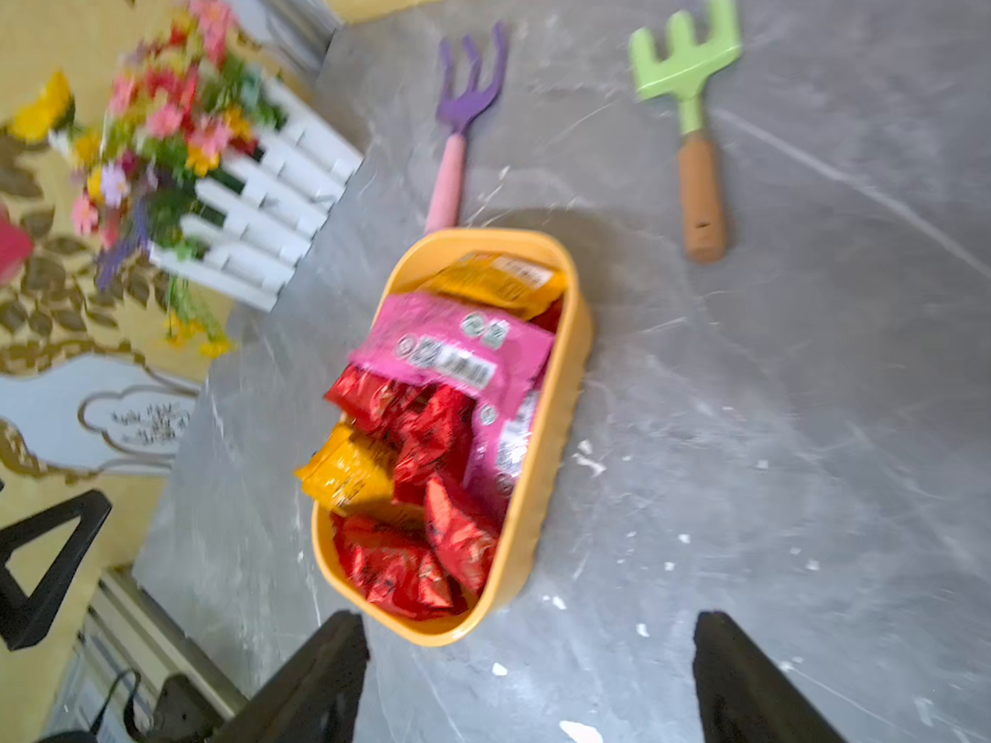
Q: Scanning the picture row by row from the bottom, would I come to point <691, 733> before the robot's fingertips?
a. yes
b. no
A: a
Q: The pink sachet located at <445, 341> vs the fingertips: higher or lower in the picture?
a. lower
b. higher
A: b
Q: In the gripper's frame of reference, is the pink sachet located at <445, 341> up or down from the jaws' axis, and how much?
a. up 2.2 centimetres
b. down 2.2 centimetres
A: b
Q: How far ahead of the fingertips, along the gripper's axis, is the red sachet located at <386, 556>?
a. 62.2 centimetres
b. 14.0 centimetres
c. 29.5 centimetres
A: b
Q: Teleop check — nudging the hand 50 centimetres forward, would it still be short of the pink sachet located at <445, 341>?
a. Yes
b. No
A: b
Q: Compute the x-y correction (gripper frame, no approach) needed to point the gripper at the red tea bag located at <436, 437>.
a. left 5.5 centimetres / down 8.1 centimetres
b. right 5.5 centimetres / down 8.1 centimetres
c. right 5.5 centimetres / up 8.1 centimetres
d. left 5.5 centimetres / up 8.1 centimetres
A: a
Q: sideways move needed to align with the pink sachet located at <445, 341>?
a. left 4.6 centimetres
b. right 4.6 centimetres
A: a
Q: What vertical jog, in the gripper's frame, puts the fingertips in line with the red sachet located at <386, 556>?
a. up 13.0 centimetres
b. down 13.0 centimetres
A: b
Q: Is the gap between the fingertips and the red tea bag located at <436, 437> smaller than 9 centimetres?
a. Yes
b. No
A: b
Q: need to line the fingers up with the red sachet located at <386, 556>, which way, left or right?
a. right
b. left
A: b
